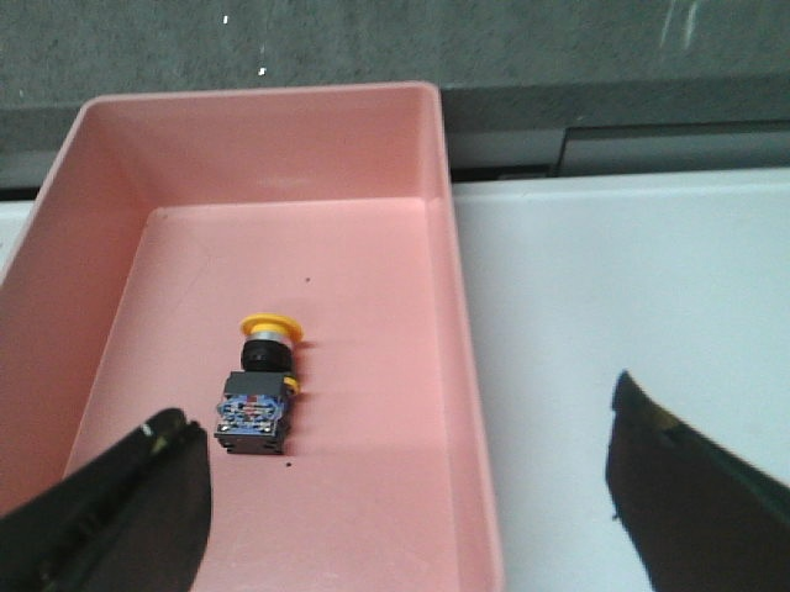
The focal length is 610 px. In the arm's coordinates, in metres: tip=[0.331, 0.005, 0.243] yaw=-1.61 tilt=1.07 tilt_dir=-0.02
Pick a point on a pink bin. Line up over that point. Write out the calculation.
Pink bin: at (193, 212)
Going straight down, the gripper lands: below the picture
Offset right in the picture ≈ -0.169 m
Offset up in the picture ≈ 0.301 m
Picture right, in the arm's axes = (cos(yaw), sin(yaw)) = (cos(-1.61), sin(-1.61)) = (-0.039, -0.999)
Picture up, in the arm's axes = (-sin(yaw), cos(yaw)) = (0.999, -0.039)
Move = offset right × picture right + offset up × picture up = -0.169 × (-0.039, -0.999) + 0.301 × (0.999, -0.039) = (0.307, 0.157) m
Goal = tip + move = (0.331, 0.005) + (0.307, 0.157) = (0.638, 0.162) m
Distance to move = √(0.307² + 0.157²) = 0.345 m
Lined up already (within 0.02 m)? 0.345 ≥ 0.02, so no
